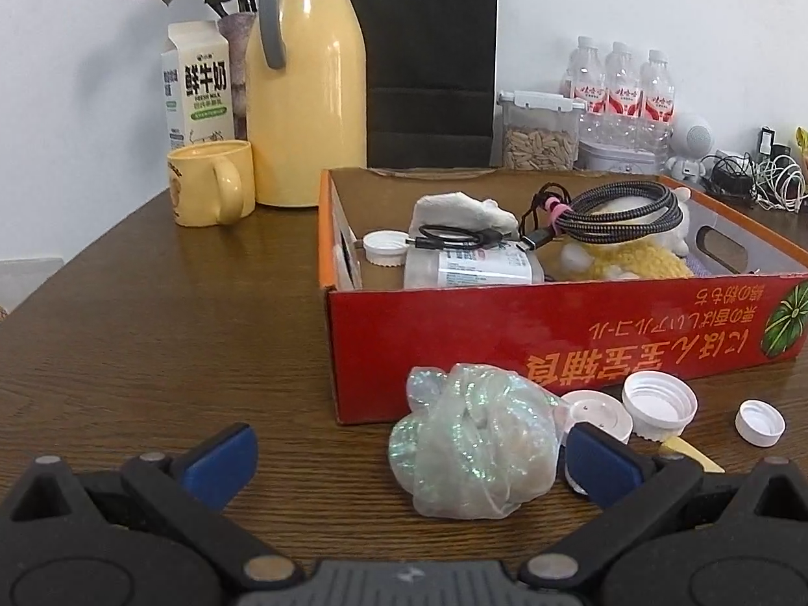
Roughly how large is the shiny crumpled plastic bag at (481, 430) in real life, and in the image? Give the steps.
True span ≈ 5.9 cm
Edges: (454, 520), (501, 368)
Span in the image = √((501 − 454)² + (520 − 368)²) = 159 px
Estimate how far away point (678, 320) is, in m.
0.22
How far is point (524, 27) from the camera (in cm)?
64.7
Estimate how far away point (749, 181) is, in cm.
67.5
